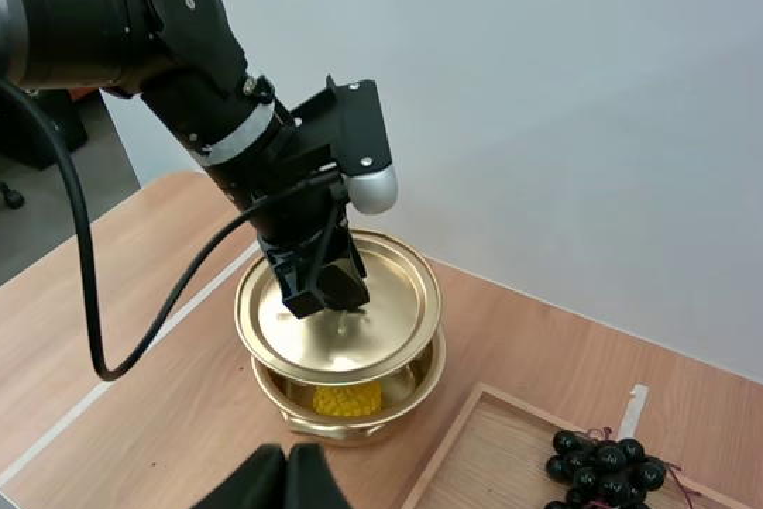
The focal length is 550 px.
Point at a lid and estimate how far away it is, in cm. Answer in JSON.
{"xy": [344, 319], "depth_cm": 44.5}
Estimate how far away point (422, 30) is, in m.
0.46
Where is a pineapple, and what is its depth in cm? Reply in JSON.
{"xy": [347, 399], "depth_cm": 44.8}
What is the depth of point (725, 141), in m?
0.39
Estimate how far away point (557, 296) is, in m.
0.57
